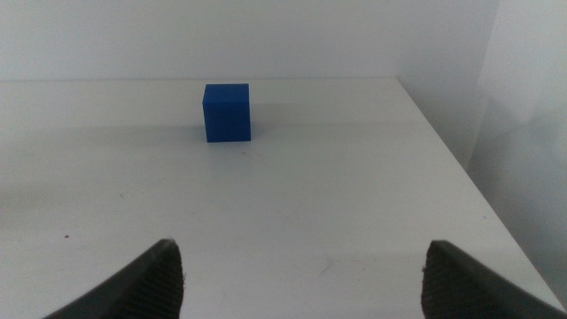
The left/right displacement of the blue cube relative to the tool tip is 7 centimeters to the left.
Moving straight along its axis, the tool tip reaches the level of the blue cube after 34 centimeters.
